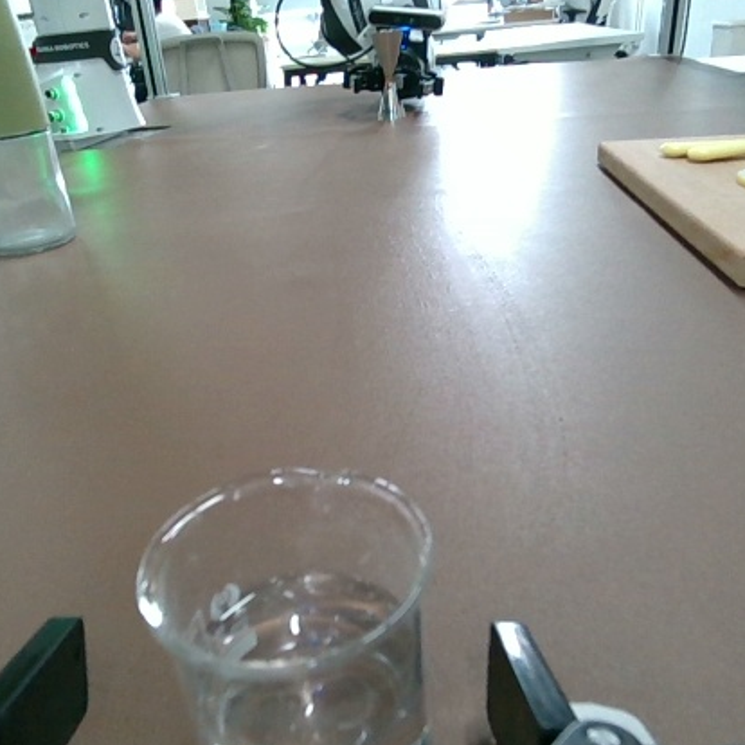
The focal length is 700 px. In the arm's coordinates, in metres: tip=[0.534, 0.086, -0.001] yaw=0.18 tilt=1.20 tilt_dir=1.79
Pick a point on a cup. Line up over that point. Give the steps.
Cup: at (281, 587)
Spot straight below the gripper: (294, 643)
Error right in the picture ≈ -0.004 m
Error up in the picture ≈ 0.017 m
Picture right, in the arm's axes = (cos(yaw), sin(yaw)) = (cos(0.18), sin(0.18)) = (0.984, 0.179)
Picture up, in the arm's axes = (-sin(yaw), cos(yaw)) = (-0.179, 0.984)
Move = error right × picture right + error up × picture up = -0.004 × (0.984, 0.179) + 0.017 × (-0.179, 0.984) = (-0.007, 0.016) m
New position = tip + move = (0.534, 0.086) + (-0.007, 0.016) = (0.527, 0.102) m
Distance to move = √((-0.007)² + 0.016²) = 0.017 m
Lined up before moving (within 0.02 m)? 0.017 < 0.02, so yes
